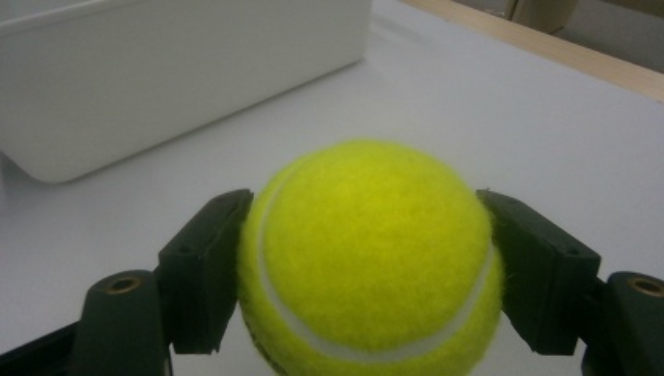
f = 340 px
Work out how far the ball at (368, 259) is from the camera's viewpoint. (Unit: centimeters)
It's 6.8 cm away.
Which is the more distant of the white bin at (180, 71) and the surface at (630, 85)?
It's the surface at (630, 85).
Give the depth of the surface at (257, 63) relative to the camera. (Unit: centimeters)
Roughly 23.6 cm.
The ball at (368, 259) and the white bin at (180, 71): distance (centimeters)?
I'd say 19.0 cm.
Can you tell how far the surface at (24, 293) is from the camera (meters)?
It's roughly 0.167 m from the lens.
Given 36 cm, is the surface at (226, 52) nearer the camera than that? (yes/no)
yes
